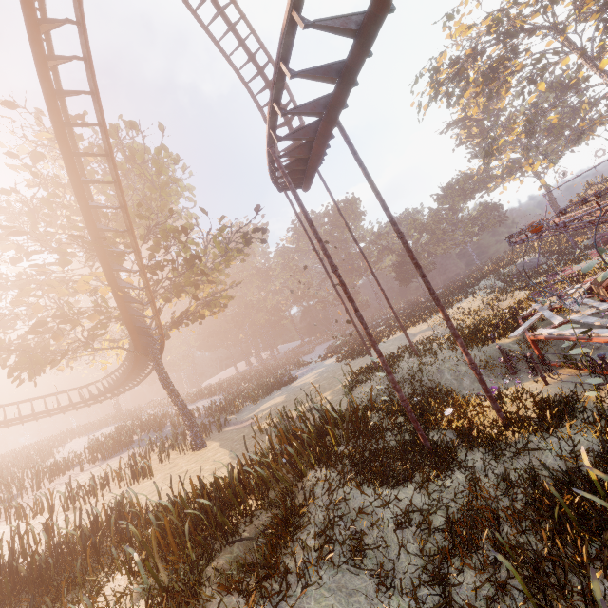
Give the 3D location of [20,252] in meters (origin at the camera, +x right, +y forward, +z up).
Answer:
(-12.15, 13.02, 2.22)

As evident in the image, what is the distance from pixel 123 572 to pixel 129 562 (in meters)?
1.01

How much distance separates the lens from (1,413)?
7450 cm

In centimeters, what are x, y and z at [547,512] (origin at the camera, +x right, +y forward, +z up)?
(400, 499, -342)

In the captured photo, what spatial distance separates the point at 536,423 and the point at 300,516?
5655 mm

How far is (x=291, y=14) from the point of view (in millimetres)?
5285

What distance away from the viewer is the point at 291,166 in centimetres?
980

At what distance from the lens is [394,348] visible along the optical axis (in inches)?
875

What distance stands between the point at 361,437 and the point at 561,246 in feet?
123

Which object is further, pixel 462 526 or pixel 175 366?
pixel 175 366

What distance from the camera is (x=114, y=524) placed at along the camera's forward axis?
10.1 metres

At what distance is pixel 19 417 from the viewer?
26078mm

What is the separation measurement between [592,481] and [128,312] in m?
16.8

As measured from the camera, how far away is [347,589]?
4.87 metres

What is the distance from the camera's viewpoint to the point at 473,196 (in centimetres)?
5709

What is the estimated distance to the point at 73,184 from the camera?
10992mm

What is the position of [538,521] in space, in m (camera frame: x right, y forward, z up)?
(3.88, 5.03, -3.59)

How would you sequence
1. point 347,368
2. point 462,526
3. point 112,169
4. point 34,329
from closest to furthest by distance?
point 462,526 < point 112,169 < point 34,329 < point 347,368

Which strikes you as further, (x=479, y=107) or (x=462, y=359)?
(x=479, y=107)

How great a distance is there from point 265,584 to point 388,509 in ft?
8.34

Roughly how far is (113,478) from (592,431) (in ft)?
61.6

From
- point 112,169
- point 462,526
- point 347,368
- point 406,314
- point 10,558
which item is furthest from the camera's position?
point 406,314

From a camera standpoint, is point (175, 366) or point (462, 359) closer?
point (462, 359)
